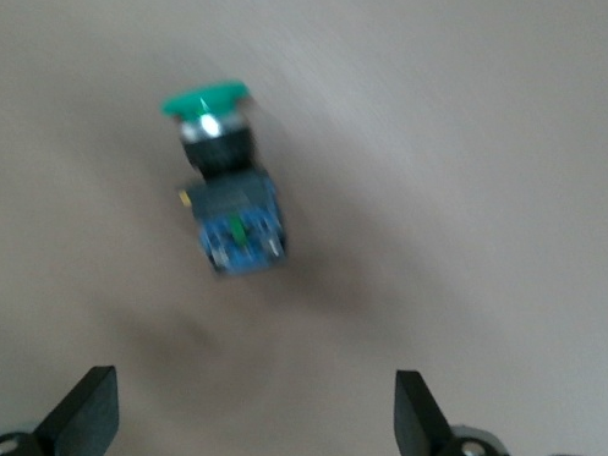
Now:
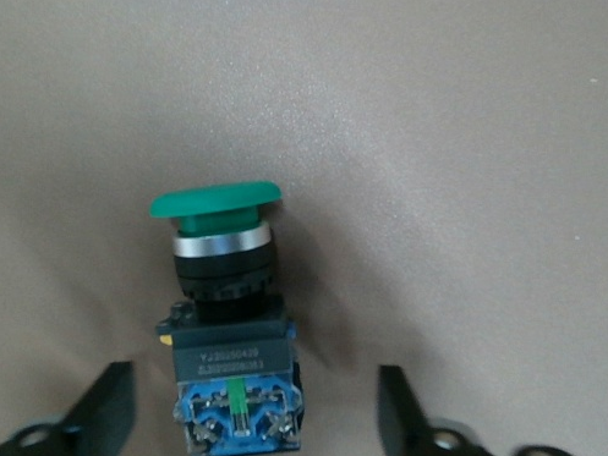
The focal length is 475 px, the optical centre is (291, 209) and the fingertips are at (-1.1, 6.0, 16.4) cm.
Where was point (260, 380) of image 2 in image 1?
[250, 216]
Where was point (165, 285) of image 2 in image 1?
[181, 171]
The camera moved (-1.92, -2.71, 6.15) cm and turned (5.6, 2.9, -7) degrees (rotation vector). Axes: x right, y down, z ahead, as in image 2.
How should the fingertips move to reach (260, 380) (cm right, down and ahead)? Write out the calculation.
In image 1: (250, 216)
Lens distortion: small
Without the rotation = (250, 216) rotated by (-5.6, -2.9, 7) degrees = (222, 256)
Disparity in y = 256 − 380 = -124 px
Pixels from centre = 256 − 209 = 47 px
Depth = (focal length × move down − pixels from centre × move ahead) / disparity = (475 × (-2.71) − 47 × 6.15) / (-124) = (-1287.25 − 289.05) / (-124) = -1576.3 / (-124) = 12.7 cm
Right of the camera = (x − centre x) × depth / focal length = (260 − 291) × 12.7 / 475 = -0.8 cm
Down from the camera = (y − centre y) × depth / focal length = (380 − 209) × 12.7 / 475 = 4.6 cm
Offset = (right, down, depth) − fingertips = (-0.8, 4.6, 12.7) − (-1.1, 6.0, 16.4) = (0.3, -1.4, -3.7) cm
Between the fingers? maybe
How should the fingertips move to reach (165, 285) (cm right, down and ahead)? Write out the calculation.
In image 1: (181, 171)
Lens distortion: small
Without the rotation = (181, 171) rotated by (-5.6, -2.9, 7) degrees = (159, 203)
Disparity in y = 203 − 285 = -82 px
Pixels from centre = 203 − 209 = -6 px
Depth = (focal length × move down − pixels from centre × move ahead) / disparity = (475 × (-2.71) − (-6) × 6.15) / (-82) = (-1287.25 − (-36.9)) / (-82) = -1250.35 / (-82) = 15.2 cm
Right of the camera = (x − centre x) × depth / focal length = (165 − 291) × 15.2 / 475 = -4.0 cm
Down from the camera = (y − centre y) × depth / focal length = (285 − 209) × 15.2 / 475 = 2.4 cm
Offset = (right, down, depth) − fingertips = (-4.0, 2.4, 15.2) − (-1.1, 6.0, 16.4) = (-2.9, -3.6, -1.2) cm
Between the fingers? no
